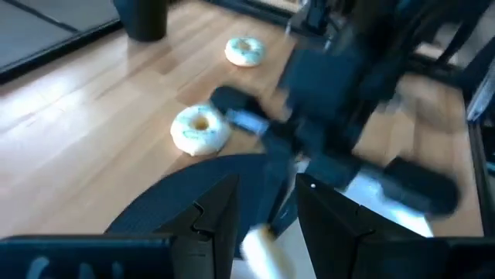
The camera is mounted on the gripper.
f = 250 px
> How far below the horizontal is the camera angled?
49 degrees.
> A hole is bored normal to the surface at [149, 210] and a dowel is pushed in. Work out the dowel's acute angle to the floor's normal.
1 degree.
